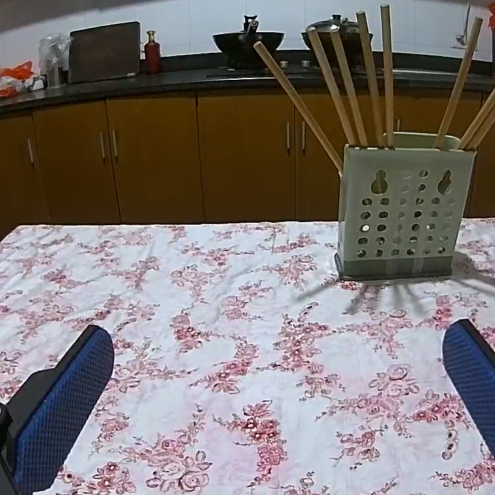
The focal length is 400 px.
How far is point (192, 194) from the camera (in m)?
1.623
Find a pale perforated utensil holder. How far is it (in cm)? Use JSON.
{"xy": [403, 196], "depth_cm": 37.6}
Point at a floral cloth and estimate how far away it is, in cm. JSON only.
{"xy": [281, 452], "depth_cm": 22.0}
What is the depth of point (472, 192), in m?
1.643
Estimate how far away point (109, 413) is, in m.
0.242
